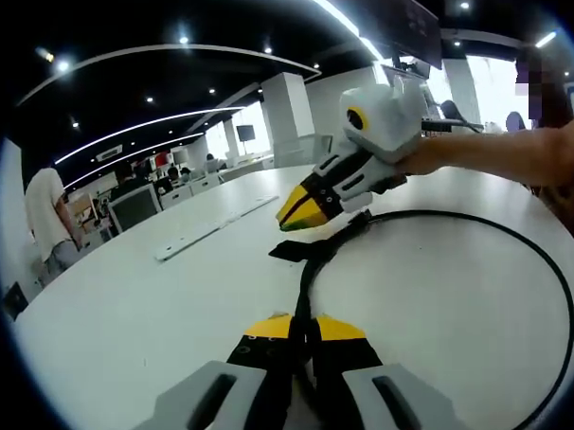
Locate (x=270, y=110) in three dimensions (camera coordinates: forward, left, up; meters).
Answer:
(3.765, 0.374, 2.176)

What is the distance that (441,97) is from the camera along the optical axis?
8.596 ft

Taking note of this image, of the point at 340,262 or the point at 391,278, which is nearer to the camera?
the point at 391,278

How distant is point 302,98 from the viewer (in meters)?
3.611

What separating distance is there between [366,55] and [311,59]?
1.188m

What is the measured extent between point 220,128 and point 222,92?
1.876m

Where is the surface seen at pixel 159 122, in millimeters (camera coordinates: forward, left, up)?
(4201, 3496, 2505)

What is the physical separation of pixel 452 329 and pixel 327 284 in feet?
0.341

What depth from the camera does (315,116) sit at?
4.426 metres

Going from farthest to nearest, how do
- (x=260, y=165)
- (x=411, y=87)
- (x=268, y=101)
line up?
(x=268, y=101), (x=260, y=165), (x=411, y=87)

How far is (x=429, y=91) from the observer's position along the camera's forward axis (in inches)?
25.84

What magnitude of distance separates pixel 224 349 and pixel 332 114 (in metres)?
4.855

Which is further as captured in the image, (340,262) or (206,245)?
(206,245)

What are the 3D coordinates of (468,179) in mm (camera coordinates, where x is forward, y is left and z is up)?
(295, -390, 82)

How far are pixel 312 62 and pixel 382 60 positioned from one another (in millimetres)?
1555

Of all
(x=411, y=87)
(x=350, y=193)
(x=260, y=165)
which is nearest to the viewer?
(x=411, y=87)

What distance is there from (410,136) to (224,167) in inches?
126.25

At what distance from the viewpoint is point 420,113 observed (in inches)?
5.11

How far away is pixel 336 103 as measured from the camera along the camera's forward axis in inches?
158.20

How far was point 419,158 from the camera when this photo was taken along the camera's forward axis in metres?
0.184

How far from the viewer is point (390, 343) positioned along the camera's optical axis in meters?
0.086

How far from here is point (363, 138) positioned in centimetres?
17.7

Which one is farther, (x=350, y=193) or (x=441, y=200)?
(x=441, y=200)
